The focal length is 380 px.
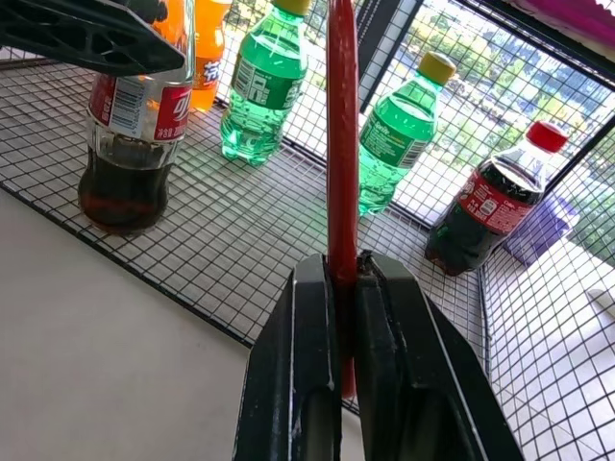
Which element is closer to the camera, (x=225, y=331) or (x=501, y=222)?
(x=225, y=331)

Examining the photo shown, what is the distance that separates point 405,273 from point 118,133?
0.193m

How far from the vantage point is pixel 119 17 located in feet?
0.493

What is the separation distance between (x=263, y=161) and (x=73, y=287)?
0.721 ft

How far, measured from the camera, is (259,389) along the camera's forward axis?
0.060m

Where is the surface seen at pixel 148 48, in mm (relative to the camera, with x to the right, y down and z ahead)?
(-68, -80, 164)

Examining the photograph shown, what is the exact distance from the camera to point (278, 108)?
0.337 metres

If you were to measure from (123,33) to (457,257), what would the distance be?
0.322 metres

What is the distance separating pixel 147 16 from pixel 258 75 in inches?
5.61

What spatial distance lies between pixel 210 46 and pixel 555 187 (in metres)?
0.376

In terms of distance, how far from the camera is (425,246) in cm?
39.7

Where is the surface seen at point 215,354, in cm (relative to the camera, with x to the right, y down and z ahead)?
(-5.0, 7.1, 21.4)

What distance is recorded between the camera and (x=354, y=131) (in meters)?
0.078

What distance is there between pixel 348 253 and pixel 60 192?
24.8 centimetres

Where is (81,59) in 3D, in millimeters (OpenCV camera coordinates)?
(-94, -72, 158)

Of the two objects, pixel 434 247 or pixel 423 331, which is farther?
pixel 434 247

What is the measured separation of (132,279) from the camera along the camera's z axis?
0.229m

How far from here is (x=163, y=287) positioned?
23.2 cm

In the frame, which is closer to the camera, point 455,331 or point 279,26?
point 455,331

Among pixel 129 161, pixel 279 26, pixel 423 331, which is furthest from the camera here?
pixel 279 26

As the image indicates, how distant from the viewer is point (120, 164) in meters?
0.224

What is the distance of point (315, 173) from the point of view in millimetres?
422

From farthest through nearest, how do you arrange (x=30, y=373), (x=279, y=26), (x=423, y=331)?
(x=279, y=26)
(x=30, y=373)
(x=423, y=331)
